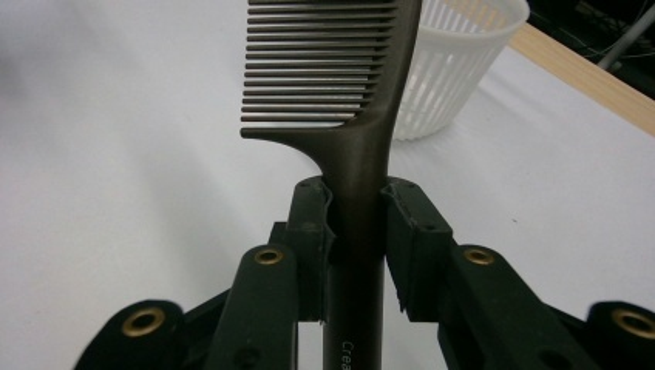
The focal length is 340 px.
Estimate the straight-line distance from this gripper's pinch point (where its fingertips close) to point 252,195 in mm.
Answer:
118

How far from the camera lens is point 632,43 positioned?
1225 millimetres

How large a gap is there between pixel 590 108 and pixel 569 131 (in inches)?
1.67

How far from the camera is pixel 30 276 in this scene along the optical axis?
0.178 m

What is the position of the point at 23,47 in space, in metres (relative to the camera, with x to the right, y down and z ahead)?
(-0.245, -0.112, 0.271)

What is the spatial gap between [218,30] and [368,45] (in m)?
0.272

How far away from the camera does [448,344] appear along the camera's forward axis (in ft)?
0.217

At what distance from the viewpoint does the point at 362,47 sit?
8.1 cm

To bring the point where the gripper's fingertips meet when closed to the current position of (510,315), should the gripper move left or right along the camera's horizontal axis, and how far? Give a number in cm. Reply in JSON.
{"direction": "right", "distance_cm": 2.0}

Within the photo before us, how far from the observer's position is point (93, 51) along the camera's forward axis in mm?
276

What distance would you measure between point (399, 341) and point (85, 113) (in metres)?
0.260

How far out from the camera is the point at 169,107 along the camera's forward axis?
0.251 meters

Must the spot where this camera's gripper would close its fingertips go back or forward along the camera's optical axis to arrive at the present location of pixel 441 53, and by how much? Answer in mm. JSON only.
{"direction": "forward", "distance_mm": 65}

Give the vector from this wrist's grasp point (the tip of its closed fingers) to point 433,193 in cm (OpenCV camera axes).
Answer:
(6.4, 0.0, 11.6)

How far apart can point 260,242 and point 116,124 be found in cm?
14.0

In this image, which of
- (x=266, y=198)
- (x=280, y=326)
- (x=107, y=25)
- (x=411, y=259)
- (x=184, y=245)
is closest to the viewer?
(x=280, y=326)

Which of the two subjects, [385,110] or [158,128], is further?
[158,128]

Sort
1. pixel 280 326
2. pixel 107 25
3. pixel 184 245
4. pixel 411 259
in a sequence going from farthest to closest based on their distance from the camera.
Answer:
1. pixel 107 25
2. pixel 184 245
3. pixel 411 259
4. pixel 280 326

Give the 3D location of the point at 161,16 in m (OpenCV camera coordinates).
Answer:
(-0.153, -0.156, 0.309)

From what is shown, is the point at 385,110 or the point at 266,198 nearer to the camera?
the point at 385,110

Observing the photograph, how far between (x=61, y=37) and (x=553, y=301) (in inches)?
16.33

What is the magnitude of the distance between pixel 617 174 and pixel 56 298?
14.72 inches

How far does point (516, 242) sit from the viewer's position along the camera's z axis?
0.213m

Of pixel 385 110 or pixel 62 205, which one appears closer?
pixel 385 110

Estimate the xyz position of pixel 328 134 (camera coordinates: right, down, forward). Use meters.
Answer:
(0.000, -0.012, 0.080)

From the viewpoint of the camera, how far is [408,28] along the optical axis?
7.9 cm

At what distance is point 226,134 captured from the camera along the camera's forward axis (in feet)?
0.791
